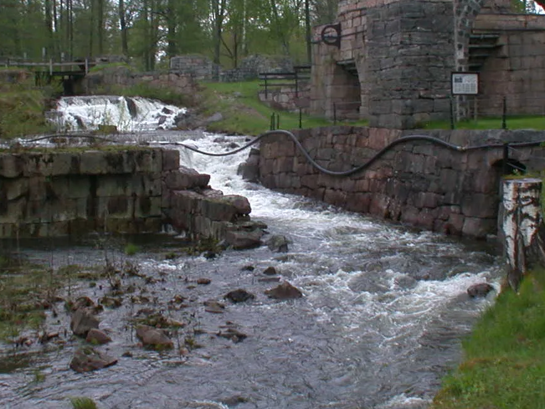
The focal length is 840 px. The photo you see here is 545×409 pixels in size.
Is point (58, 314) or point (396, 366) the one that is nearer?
point (396, 366)

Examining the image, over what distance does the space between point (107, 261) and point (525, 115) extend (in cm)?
1420

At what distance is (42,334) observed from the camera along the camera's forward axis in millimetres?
9679

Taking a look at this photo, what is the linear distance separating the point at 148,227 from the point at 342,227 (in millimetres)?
4165

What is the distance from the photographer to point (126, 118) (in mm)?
33076

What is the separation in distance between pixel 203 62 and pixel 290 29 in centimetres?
832

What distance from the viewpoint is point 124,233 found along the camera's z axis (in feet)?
58.0

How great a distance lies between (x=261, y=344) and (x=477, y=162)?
28.4 ft

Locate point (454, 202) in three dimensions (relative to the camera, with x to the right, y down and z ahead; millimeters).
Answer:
(3618, -69, 16748)

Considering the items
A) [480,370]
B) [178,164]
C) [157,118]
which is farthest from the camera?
[157,118]

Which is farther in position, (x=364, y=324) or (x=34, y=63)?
(x=34, y=63)

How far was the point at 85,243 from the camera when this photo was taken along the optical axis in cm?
1647

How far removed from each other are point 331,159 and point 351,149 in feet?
2.80

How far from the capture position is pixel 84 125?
31.2m

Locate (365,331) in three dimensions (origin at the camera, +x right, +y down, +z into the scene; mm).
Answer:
(1047, 1417, 9628)

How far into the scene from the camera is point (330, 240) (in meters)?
15.7

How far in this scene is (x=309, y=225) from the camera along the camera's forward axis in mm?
17611

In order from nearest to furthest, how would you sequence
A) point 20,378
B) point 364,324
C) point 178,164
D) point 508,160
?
point 20,378 < point 364,324 < point 508,160 < point 178,164

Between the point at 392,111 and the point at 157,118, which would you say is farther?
the point at 157,118

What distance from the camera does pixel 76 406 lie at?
736 cm

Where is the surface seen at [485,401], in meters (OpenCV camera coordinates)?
(1.44, 1.32, 5.80)

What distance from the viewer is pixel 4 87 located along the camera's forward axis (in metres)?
33.4

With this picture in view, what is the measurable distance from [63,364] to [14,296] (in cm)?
307
